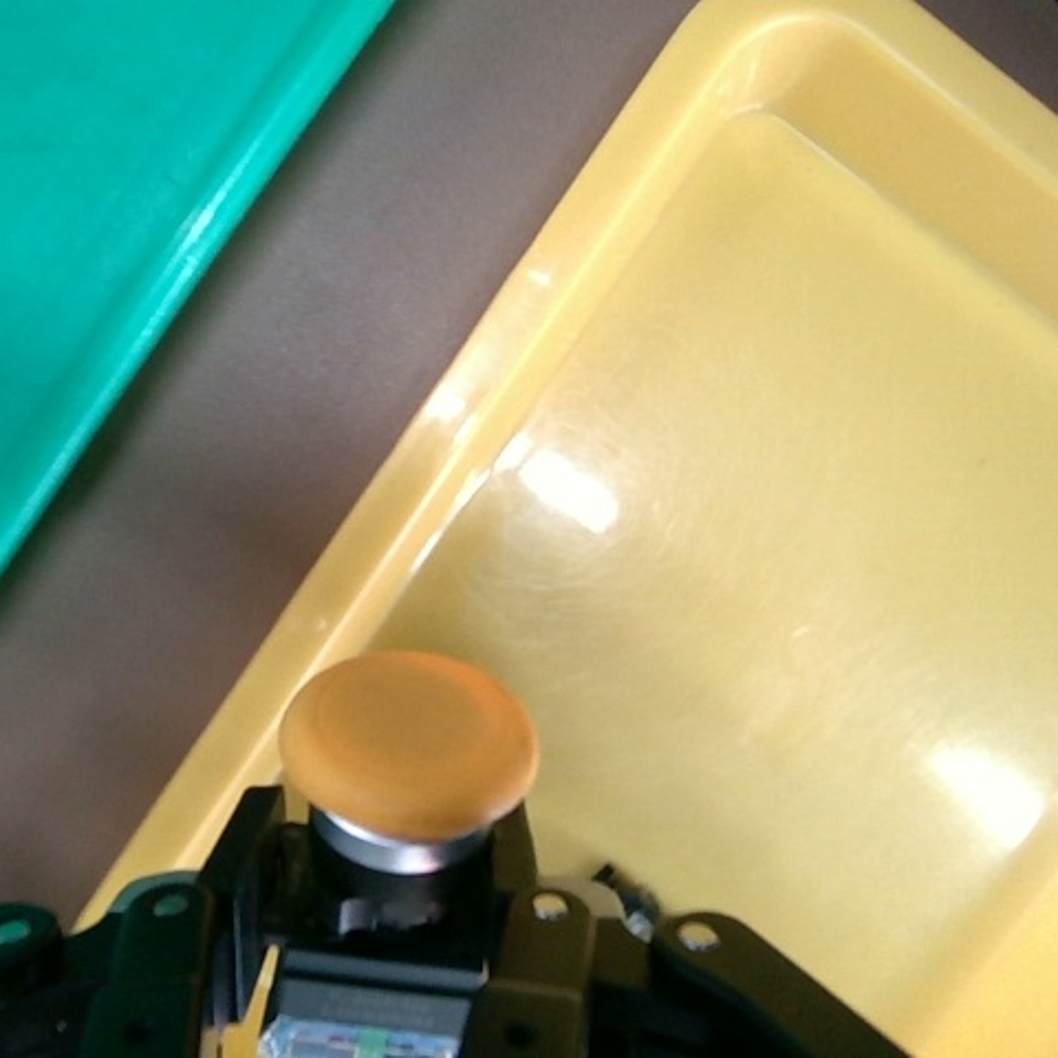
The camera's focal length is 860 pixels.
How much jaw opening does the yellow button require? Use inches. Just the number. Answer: 1.6
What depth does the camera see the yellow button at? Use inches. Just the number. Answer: 5.3
